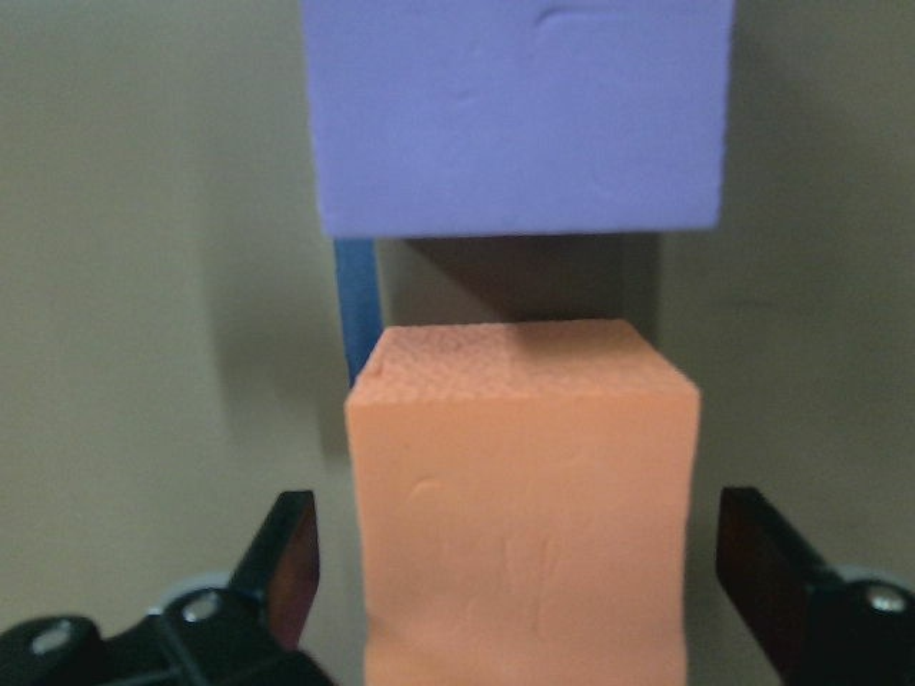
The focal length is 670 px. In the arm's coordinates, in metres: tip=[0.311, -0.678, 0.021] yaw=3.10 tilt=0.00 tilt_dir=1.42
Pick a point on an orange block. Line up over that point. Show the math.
Orange block: at (522, 450)
Going straight down, the gripper lands at: (517, 503)
Gap right in the image ≈ -0.001 m
Gap up in the image ≈ 0.030 m
Image right, in the arm's axes = (cos(yaw), sin(yaw)) = (cos(3.10), sin(3.10)) = (-0.999, 0.042)
Image up, in the arm's axes = (-sin(yaw), cos(yaw)) = (-0.042, -0.999)
Move = gap right × image right + gap up × image up = -0.001 × (-0.999, 0.042) + 0.030 × (-0.042, -0.999) = (0.000, -0.030) m
Target = tip + move = (0.311, -0.678) + (0.000, -0.030) = (0.311, -0.708) m
Length of the move = √(0.000² + (-0.030)²) = 0.030 m
Lined up before the move (within 0.02 m)? 0.030 ≥ 0.02, so no
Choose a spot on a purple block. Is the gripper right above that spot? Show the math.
Purple block: at (472, 117)
Going straight down, the gripper lands at: (517, 503)
Gap right in the image ≈ -0.008 m
Gap up in the image ≈ 0.083 m
Image right, in the arm's axes = (cos(yaw), sin(yaw)) = (cos(3.10), sin(3.10)) = (-0.999, 0.042)
Image up, in the arm's axes = (-sin(yaw), cos(yaw)) = (-0.042, -0.999)
Move = gap right × image right + gap up × image up = -0.008 × (-0.999, 0.042) + 0.083 × (-0.042, -0.999) = (0.005, -0.083) m
Target = tip + move = (0.311, -0.678) + (0.005, -0.083) = (0.316, -0.761) m
Length of the move = √(0.005² + (-0.083)²) = 0.083 m
Lined up (within 0.02 m)? 0.083 ≥ 0.02, so no
